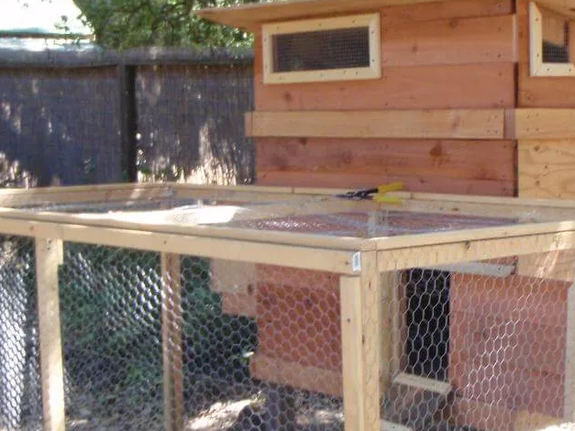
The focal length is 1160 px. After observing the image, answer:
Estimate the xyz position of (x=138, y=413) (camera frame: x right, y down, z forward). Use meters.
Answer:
(-0.79, 1.07, 6.38)

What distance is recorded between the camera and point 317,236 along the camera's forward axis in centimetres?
265

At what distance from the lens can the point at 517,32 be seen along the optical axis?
3.62 m

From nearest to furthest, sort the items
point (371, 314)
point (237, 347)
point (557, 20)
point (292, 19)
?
1. point (371, 314)
2. point (557, 20)
3. point (292, 19)
4. point (237, 347)

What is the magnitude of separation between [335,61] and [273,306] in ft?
3.08

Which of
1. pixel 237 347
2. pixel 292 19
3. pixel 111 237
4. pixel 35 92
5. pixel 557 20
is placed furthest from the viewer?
pixel 35 92

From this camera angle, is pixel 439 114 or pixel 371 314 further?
pixel 439 114

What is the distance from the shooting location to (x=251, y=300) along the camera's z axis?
4289mm

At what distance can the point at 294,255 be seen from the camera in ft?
8.43

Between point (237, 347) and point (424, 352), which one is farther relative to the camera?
point (237, 347)

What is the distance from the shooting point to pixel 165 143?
7955 mm

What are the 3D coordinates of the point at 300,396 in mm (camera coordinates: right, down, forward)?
(62, 850, 5442)

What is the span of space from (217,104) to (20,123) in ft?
7.58

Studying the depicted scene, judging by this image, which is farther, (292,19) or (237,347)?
(237,347)

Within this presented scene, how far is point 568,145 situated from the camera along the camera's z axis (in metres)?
3.80

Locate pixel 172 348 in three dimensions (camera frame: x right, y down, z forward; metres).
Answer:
(-0.50, 0.58, 5.16)

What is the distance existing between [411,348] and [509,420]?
65 cm

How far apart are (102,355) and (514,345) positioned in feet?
10.9

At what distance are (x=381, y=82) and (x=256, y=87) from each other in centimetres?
76

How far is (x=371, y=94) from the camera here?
164 inches

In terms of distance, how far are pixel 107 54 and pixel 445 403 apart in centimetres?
527

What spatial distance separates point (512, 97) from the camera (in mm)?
3627

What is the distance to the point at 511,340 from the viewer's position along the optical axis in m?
3.58
